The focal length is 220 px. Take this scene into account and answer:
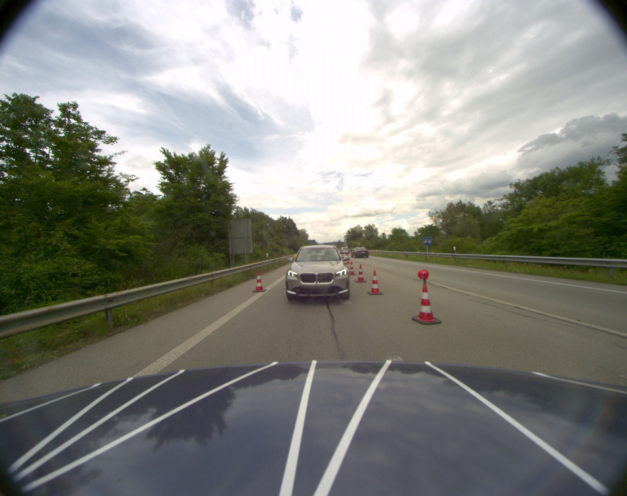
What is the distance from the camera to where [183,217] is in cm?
1423

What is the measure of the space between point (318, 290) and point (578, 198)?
2289cm

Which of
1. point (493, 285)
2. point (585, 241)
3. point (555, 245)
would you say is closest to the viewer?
point (493, 285)

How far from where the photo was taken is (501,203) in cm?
5245

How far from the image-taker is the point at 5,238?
21.6 ft

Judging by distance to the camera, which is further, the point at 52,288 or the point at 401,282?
the point at 401,282

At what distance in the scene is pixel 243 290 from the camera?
910cm

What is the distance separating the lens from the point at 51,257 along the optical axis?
5991 millimetres

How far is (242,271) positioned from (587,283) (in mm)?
13978

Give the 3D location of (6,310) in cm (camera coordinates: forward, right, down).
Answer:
(426, -596, 116)

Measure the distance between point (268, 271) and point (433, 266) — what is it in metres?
11.9

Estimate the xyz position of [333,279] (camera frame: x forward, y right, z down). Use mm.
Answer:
(5720, 499, 745)

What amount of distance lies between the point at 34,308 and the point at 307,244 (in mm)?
71240

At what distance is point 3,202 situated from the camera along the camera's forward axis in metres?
5.70

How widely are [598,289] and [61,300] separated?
617 inches

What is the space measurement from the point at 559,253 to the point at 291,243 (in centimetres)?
4085

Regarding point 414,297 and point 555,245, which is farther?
point 555,245

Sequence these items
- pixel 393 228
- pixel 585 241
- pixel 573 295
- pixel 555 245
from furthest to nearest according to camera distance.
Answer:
pixel 393 228, pixel 555 245, pixel 585 241, pixel 573 295

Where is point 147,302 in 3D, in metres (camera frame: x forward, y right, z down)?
(5.30, -4.02, 1.24)

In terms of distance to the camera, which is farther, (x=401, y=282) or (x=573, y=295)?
(x=401, y=282)

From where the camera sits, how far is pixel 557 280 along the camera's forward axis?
887 cm

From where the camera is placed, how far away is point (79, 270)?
5.90m

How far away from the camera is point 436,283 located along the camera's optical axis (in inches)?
362
